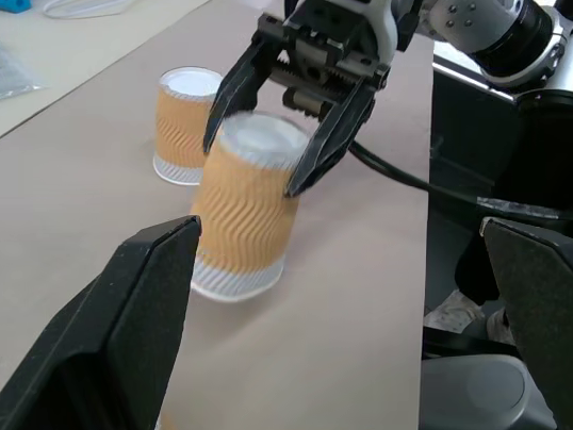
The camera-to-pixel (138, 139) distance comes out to 0.396 m.
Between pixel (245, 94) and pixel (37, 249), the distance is 0.180 m.
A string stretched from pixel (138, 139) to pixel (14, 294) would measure 0.177 m.
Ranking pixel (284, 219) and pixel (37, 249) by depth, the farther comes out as pixel (37, 249).
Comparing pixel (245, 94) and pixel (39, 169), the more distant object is pixel (39, 169).
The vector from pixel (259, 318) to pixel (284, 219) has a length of 0.076 m.
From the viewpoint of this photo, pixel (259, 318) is 0.280 m away.
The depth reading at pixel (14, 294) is 0.270 m.
